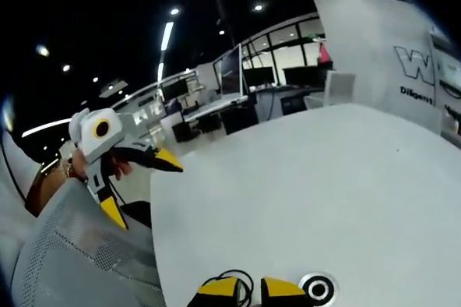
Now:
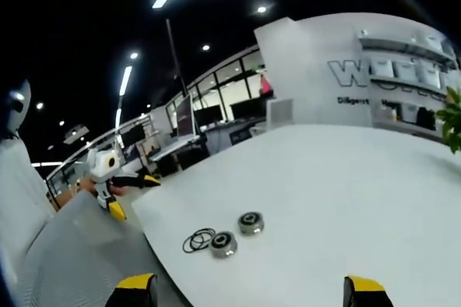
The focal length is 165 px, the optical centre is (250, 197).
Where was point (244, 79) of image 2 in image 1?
[301, 45]
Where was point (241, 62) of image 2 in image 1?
[297, 28]
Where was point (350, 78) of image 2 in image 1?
[416, 70]
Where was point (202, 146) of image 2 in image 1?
[250, 108]
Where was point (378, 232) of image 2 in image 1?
out of view
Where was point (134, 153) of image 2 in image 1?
[175, 107]
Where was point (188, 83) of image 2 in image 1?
[239, 42]
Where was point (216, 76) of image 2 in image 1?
[270, 38]
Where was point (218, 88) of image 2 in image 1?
[271, 50]
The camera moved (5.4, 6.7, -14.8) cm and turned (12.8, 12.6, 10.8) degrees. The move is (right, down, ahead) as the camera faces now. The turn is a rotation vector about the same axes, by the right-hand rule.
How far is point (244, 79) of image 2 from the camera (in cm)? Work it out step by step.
Same point in image 1: (301, 45)
Lens distortion: too large to triangulate
Depth ≈ 305.1 cm
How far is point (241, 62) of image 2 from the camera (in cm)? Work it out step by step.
Same point in image 1: (297, 28)
Lens distortion: too large to triangulate
Depth ≈ 281.7 cm
